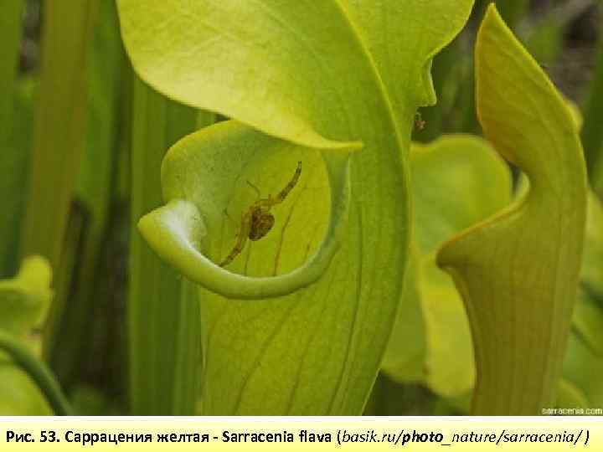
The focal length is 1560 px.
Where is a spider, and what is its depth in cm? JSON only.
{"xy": [260, 218], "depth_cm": 30.5}
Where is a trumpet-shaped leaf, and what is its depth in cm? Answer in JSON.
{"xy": [525, 233], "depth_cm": 34.1}
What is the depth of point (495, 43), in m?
0.307
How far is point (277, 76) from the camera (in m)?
0.288
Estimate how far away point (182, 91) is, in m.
0.276
